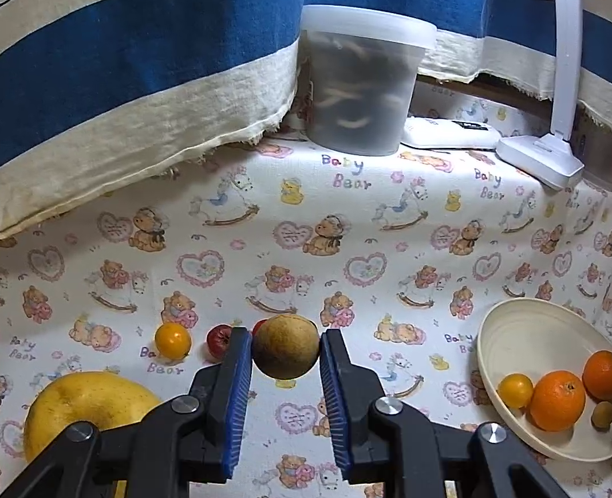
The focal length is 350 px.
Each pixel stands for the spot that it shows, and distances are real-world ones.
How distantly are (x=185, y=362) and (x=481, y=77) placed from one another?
0.43 meters

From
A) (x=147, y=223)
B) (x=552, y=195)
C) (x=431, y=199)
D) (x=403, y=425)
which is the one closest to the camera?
(x=403, y=425)

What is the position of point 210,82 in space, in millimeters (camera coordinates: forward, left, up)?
(167, 49, 88)

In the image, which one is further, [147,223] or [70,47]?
[147,223]

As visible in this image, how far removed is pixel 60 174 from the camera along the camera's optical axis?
16.1 centimetres

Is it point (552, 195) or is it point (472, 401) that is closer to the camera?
point (472, 401)

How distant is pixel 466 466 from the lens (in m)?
0.07

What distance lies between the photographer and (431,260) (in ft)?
0.98

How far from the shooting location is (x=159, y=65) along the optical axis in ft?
0.51

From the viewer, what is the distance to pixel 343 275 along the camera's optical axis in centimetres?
28.9

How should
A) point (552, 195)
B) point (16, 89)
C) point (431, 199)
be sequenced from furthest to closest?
point (552, 195), point (431, 199), point (16, 89)

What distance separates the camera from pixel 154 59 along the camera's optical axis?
0.504 feet

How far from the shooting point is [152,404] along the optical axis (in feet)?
0.49

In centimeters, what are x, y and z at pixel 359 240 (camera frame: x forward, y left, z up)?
(27.4, -4.2, 0.6)

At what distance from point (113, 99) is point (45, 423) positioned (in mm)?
169

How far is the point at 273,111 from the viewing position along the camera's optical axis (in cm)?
20.8

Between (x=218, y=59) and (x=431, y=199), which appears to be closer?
(x=218, y=59)

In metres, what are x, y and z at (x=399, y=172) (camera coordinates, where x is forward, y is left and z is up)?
(0.251, -0.070, 0.056)

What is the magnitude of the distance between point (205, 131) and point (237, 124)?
0.02 m

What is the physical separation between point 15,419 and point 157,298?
0.515 ft

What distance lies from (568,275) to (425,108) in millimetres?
269

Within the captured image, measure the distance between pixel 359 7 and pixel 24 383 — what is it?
1.385ft

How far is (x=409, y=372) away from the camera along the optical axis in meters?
0.27
